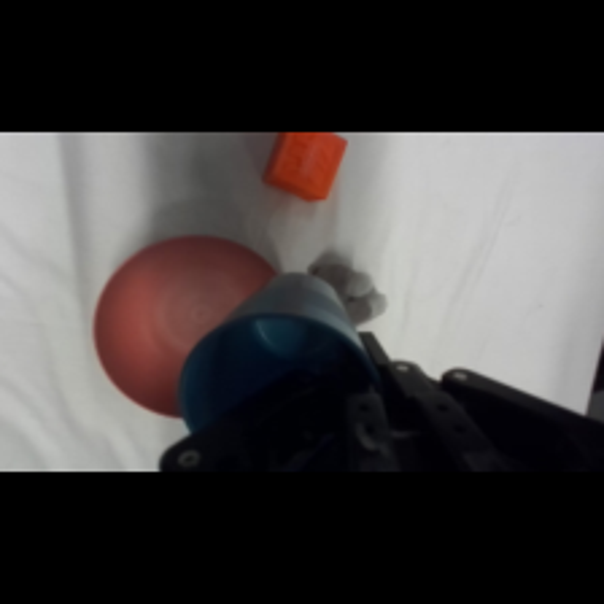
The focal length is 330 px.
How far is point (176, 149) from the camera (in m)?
0.306
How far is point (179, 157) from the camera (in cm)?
30.9
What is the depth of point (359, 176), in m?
0.360
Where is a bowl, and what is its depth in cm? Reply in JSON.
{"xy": [160, 322], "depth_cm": 33.4}
